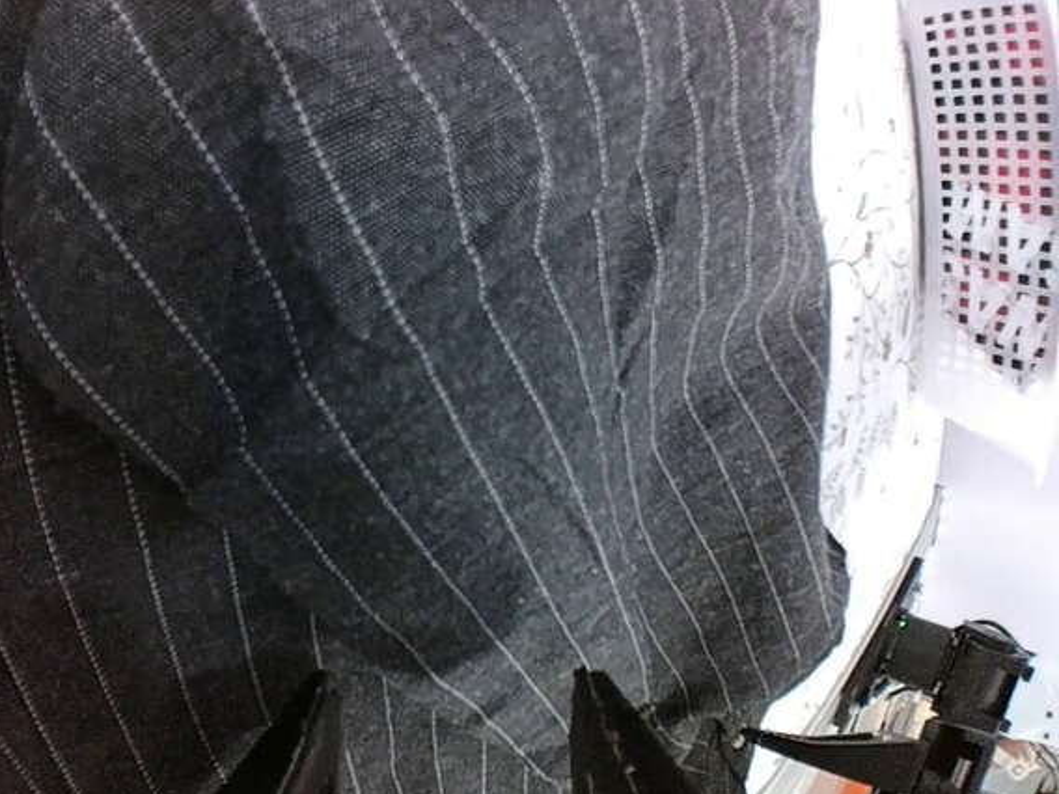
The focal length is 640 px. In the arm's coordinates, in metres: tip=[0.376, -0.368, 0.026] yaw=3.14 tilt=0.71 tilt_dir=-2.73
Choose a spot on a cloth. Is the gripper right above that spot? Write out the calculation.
Cloth: pixel (347, 301)
Going straight down, the gripper lands at: (426, 674)
Gap right in the image ≈ -0.016 m
Gap up in the image ≈ 0.064 m
Image right, in the arm's axes = (cos(yaw), sin(yaw)) = (cos(3.14), sin(3.14)) = (-1.000, 0.002)
Image up, in the arm's axes = (-sin(yaw), cos(yaw)) = (-0.002, -1.000)
Move = gap right · image right + gap up · image up = -0.016 · (-1.000, 0.002) + 0.064 · (-0.002, -1.000) = (0.016, -0.064) m
Goal = tip + move = (0.376, -0.368) + (0.016, -0.064) = (0.392, -0.432) m
Distance to move = √(0.016² + (-0.064)²) = 0.066 m
Lined up (within 0.02 m)? 0.066 ≥ 0.02, so no
